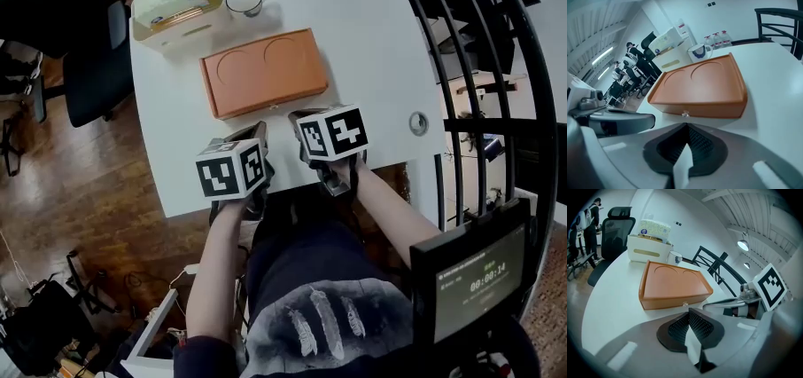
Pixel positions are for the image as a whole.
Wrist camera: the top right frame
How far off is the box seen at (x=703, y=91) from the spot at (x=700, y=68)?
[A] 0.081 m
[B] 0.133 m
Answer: [A] 0.081 m
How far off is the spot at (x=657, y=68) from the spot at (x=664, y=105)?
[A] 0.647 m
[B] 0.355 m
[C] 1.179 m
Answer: [C] 1.179 m
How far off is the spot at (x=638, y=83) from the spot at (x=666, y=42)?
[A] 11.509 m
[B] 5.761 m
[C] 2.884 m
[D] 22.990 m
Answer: [C] 2.884 m
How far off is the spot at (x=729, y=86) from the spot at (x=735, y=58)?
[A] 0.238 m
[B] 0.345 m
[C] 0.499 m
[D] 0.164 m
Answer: [A] 0.238 m
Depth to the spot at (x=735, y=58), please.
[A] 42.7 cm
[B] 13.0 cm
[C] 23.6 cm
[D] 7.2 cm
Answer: [C] 23.6 cm
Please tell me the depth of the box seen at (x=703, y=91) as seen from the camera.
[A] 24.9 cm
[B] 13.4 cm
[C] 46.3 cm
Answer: [B] 13.4 cm
